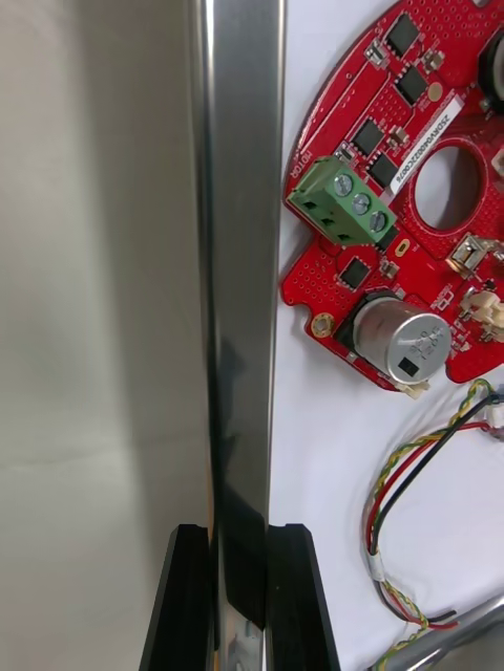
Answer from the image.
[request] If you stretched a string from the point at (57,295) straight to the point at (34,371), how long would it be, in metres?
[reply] I'd say 0.019 m.
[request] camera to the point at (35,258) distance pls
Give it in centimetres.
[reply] Somewhere near 8.7 cm.
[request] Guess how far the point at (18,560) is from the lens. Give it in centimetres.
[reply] Its depth is about 11.6 cm.
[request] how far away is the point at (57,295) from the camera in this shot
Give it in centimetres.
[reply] I'd say 9.0 cm.
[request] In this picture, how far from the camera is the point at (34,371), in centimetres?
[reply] Roughly 9.4 cm from the viewpoint.
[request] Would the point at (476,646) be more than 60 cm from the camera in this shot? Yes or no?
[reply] No
